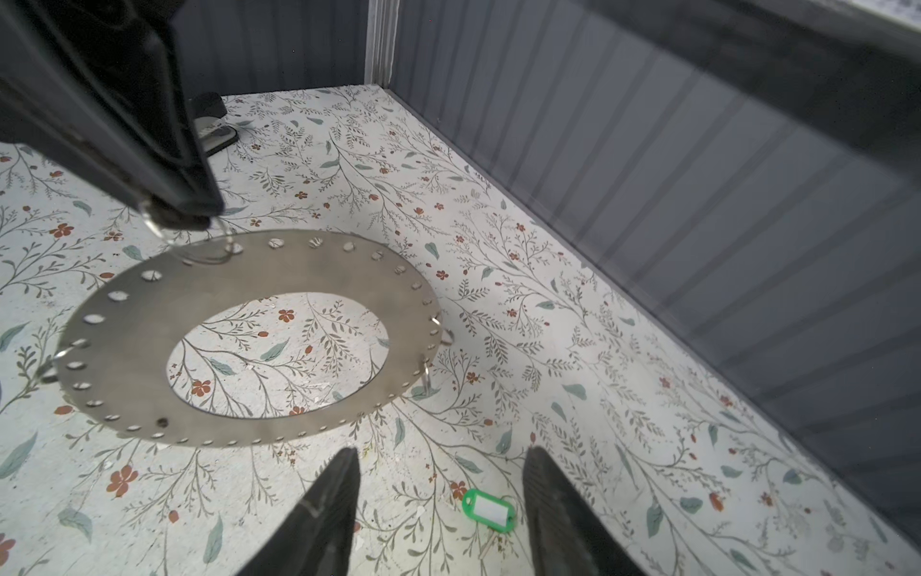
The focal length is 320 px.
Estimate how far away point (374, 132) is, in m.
0.64
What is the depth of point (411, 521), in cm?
27.3
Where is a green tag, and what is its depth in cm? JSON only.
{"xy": [488, 509], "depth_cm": 28.8}
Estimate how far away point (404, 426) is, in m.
0.32
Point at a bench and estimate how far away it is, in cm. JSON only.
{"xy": [597, 399], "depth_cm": 39.3}
